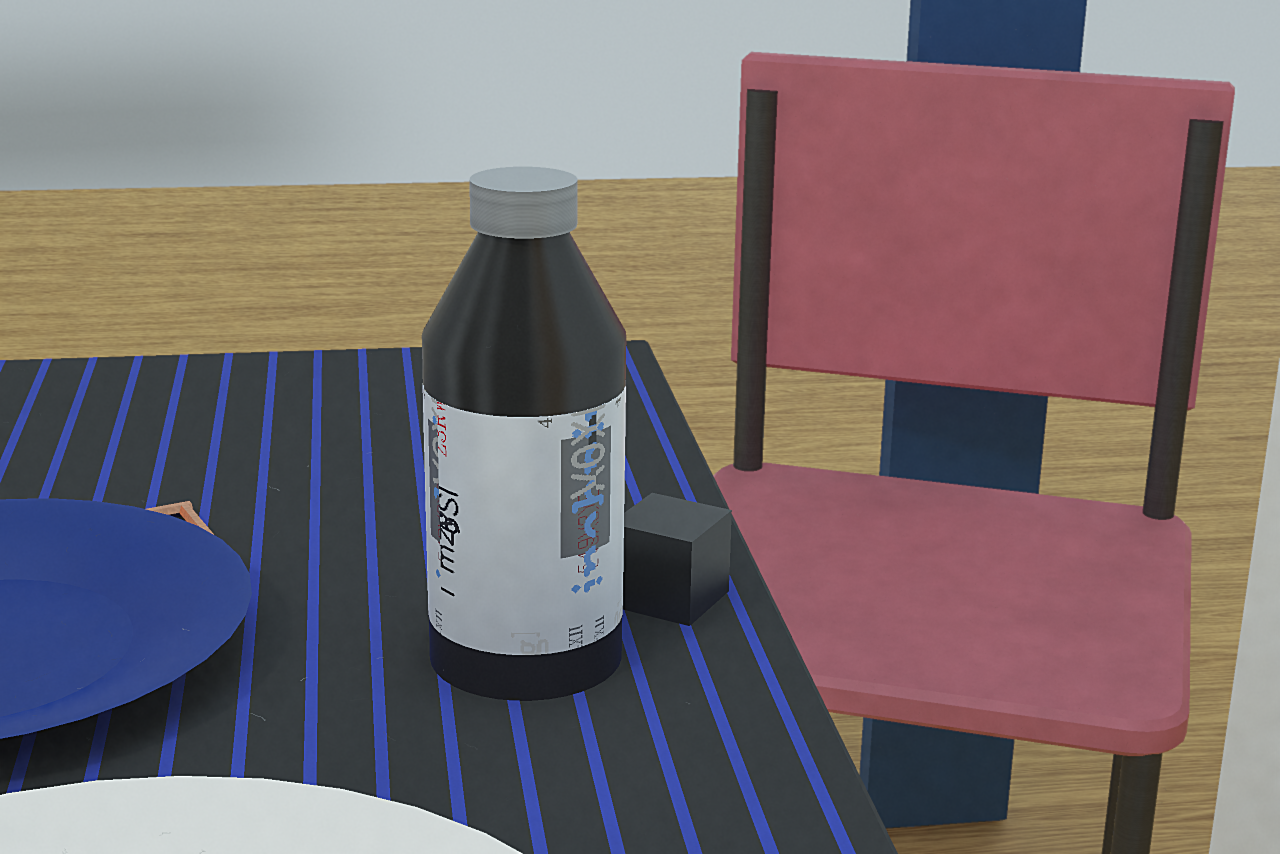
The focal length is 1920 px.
lens-to-block @ (675, 558) distance (mm) = 599
the block @ (675, 558) / the bottle @ (524, 452) distance (mm) = 88
camera-nearest of the spot at pixel (279, 505) and the spot at pixel (513, 474) = spot at pixel (513, 474)
depth reading for the bottle @ (524, 452) (mm) = 530
camera-to-spot at pixel (613, 281) distance (mm) = 4010
shallower of the spot at pixel (570, 184) and the spot at pixel (1265, 292) = spot at pixel (570, 184)
d(the spot at pixel (513, 474), the spot at pixel (1265, 292)) (mm) = 3744
